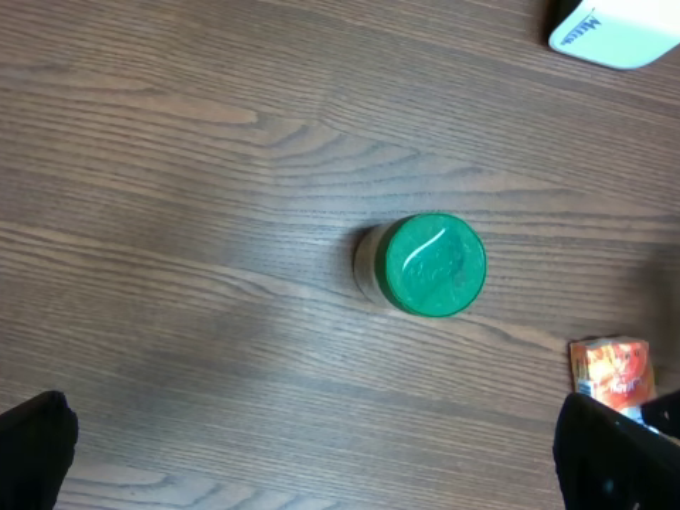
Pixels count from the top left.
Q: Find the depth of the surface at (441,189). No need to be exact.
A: 38 cm
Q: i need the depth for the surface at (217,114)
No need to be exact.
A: 35 cm
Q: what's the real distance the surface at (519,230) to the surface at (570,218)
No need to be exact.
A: 5 cm
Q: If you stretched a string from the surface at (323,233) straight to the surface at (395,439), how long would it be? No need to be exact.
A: 17 cm
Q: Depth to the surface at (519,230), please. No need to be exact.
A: 39 cm
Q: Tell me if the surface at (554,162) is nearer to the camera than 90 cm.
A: yes
